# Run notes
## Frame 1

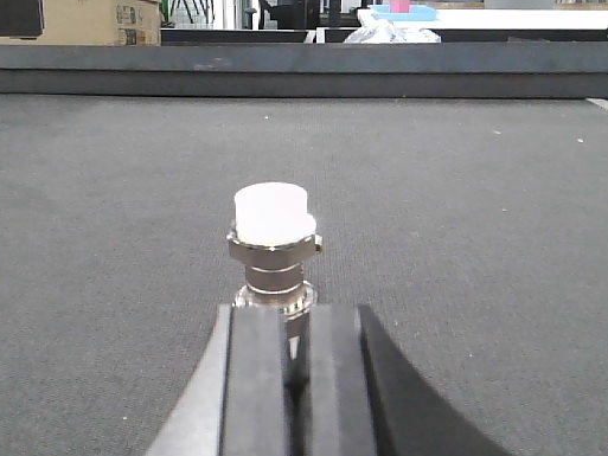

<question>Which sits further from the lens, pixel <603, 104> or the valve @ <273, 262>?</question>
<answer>pixel <603, 104></answer>
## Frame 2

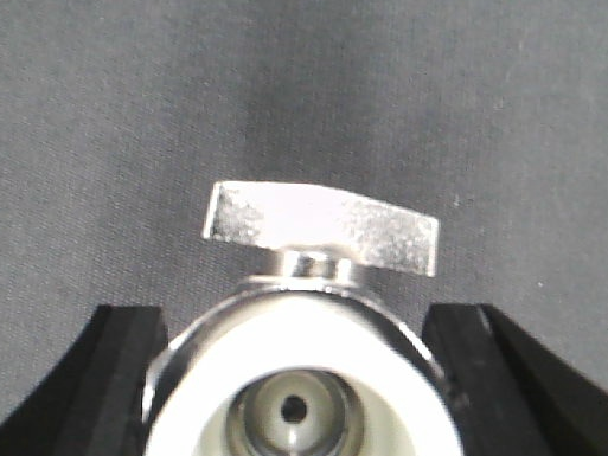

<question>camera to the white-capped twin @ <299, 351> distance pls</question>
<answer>9.3 cm</answer>
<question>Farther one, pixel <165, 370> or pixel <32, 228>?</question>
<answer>pixel <32, 228></answer>
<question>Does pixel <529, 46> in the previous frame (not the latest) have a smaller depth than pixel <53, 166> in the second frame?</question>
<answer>no</answer>
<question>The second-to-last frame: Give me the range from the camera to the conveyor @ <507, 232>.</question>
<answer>50.0 cm</answer>
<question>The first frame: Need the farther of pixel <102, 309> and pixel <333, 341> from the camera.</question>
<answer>pixel <102, 309></answer>
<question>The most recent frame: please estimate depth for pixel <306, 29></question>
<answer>26.4 cm</answer>
